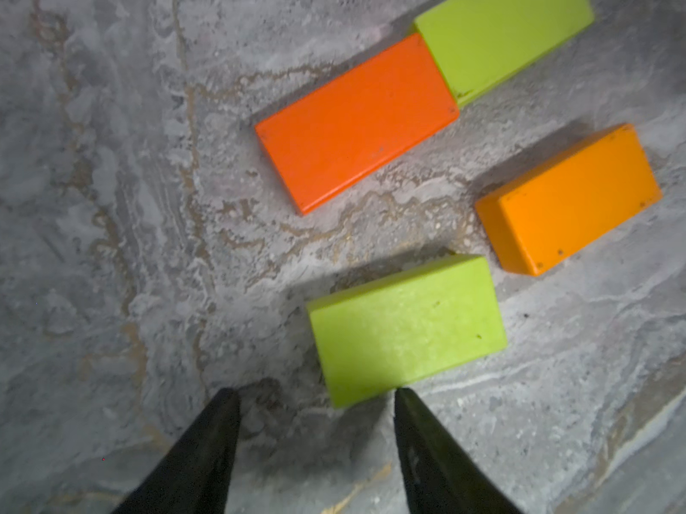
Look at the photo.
[INFO] the orange block at (545, 215) distance along gripper axis (m): 0.024
[INFO] the lime-green block at (408, 325) camera distance (m): 0.086
[INFO] horizontal and vertical gripper correction for the orange block at (545, 215) (m): 0.073 right, 0.054 up
[INFO] EE vertical move in image to aim at the lime-green block at (408, 325): up
[INFO] the lime-green block at (408, 325) offset from gripper (L/R) (m): 0.027 right
